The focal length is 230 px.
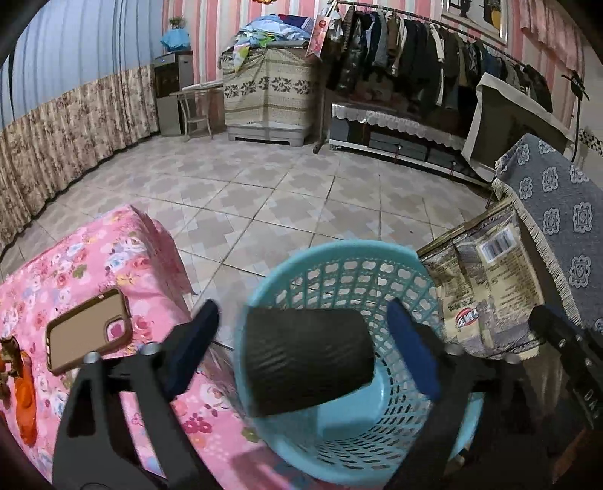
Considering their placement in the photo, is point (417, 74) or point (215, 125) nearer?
point (417, 74)

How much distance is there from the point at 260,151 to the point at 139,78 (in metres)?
1.863

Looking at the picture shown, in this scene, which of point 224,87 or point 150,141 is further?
point 150,141

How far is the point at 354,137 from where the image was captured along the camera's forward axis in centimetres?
176.3

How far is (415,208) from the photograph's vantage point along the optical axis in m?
1.268

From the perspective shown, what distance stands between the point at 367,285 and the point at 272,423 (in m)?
0.206

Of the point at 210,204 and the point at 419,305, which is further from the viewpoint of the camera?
the point at 210,204

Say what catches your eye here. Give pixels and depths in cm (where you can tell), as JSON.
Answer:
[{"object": "brown case", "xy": [89, 336]}, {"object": "pink floral cloth", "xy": [94, 256]}, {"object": "black ribbed roll", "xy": [307, 360]}, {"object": "light blue plastic basket", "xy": [339, 264], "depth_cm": 26.3}]

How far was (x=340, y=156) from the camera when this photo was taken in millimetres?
1768

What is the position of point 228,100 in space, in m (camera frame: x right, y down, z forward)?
(-0.637, -1.220, 1.710)

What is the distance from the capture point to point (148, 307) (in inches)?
7.98

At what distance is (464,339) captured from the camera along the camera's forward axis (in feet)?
0.423

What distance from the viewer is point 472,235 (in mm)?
147

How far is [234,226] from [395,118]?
145.7 centimetres

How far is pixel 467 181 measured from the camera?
5.547 feet

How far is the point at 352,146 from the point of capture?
1.804 meters

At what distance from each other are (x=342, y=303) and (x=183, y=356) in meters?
0.267

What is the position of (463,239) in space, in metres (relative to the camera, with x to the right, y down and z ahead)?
(0.127, 0.000, 0.151)
